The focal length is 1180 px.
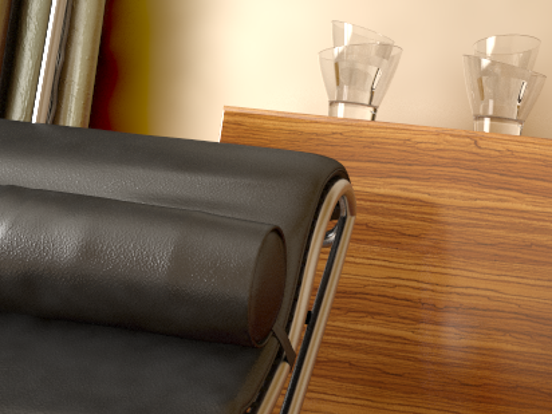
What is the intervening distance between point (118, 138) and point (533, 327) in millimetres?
757

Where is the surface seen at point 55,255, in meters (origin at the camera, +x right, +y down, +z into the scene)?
(-0.23, 0.05, 1.28)

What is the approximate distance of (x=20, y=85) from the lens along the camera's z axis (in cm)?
230

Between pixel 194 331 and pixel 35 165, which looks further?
pixel 35 165

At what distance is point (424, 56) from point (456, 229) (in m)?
0.59

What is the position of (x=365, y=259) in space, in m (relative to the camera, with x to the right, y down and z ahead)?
(0.15, 0.09, 1.97)

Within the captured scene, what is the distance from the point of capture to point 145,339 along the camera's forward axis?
1332 mm

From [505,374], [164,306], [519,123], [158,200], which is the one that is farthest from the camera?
[519,123]

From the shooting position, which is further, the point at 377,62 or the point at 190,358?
the point at 377,62

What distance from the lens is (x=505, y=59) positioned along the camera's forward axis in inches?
80.2

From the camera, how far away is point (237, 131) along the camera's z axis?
6.71ft

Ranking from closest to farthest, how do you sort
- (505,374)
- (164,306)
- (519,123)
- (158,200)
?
(164,306) < (158,200) < (505,374) < (519,123)

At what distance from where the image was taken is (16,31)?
2335 millimetres

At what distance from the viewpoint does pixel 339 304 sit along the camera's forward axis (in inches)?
77.9

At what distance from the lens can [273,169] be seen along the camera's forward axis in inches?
56.8

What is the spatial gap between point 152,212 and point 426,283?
76 cm

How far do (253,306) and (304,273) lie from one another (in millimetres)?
165

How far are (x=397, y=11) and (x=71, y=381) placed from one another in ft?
4.50

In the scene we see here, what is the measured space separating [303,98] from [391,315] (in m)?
0.67

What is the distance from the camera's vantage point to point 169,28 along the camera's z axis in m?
2.57

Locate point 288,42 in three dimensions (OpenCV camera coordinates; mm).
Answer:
(26, -347, 2492)

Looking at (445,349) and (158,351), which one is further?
(445,349)

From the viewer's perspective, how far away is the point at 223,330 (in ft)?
4.11
